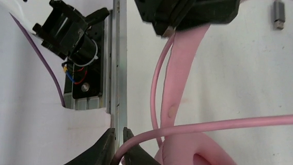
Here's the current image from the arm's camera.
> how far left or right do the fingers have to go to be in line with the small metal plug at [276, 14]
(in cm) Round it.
24 to the right
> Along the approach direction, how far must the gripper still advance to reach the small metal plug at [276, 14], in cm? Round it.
24
